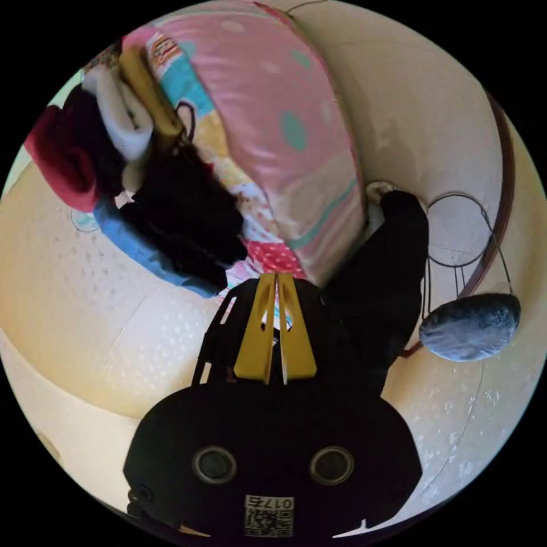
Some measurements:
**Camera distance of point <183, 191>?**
About 0.257 m from the camera.

